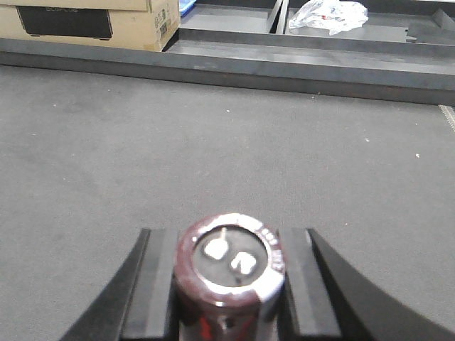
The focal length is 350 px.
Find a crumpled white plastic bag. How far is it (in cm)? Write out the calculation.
Position in the image: (330, 14)
Endpoints: (292, 17), (367, 17)
Size in the image = 367 − 292 = 75 px
True size ≈ 30.1 cm
Depth = focal length × true size ÷ size in the image = 350 × 30.1 ÷ 75 = 140.5 cm
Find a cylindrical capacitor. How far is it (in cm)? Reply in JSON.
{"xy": [231, 266], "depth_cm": 8.8}
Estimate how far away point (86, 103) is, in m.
0.82
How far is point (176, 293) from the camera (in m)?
0.09
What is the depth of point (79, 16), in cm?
87.9
